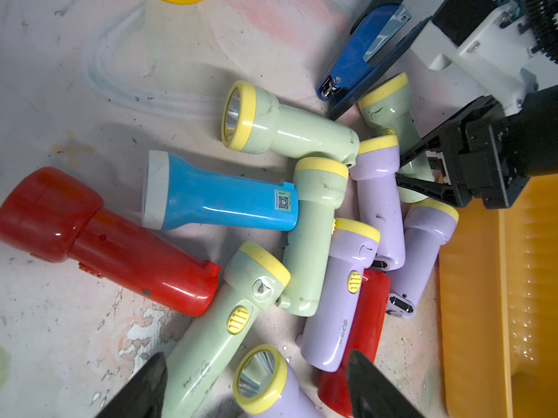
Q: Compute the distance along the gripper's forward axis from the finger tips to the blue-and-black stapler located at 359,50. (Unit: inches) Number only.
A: 8.3
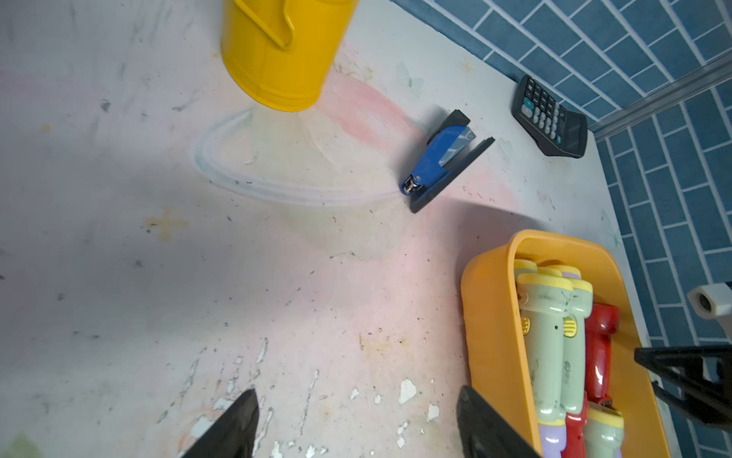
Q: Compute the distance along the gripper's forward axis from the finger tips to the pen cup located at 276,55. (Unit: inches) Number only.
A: 6.4
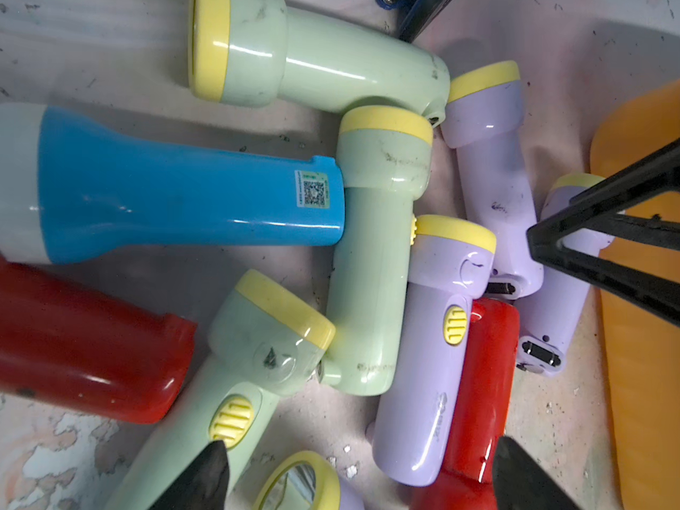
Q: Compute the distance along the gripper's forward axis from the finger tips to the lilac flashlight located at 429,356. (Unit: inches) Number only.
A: 2.6
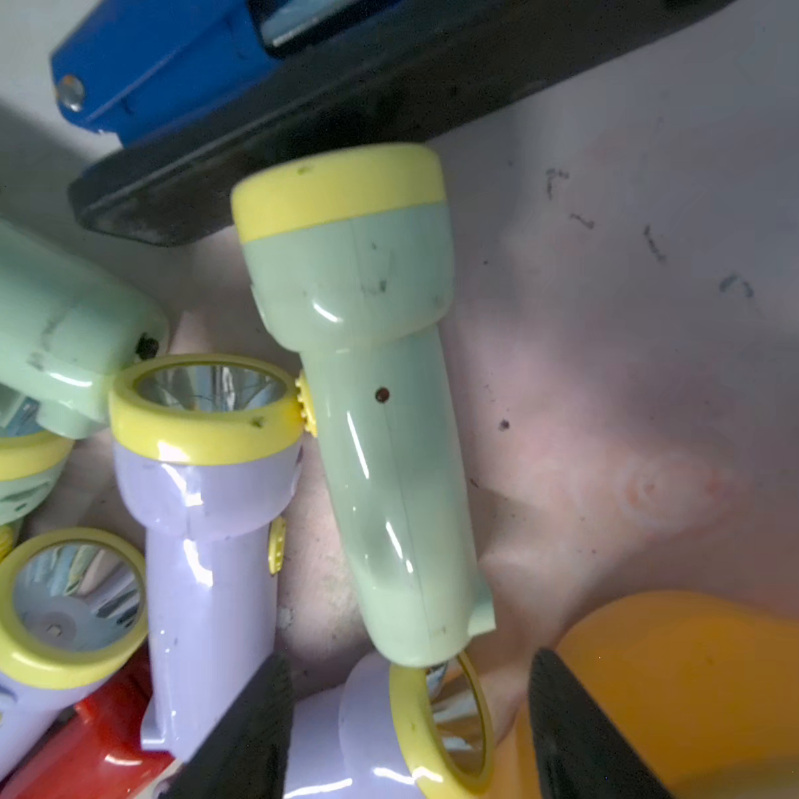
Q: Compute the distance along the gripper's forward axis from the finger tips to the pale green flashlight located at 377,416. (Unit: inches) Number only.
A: 1.0
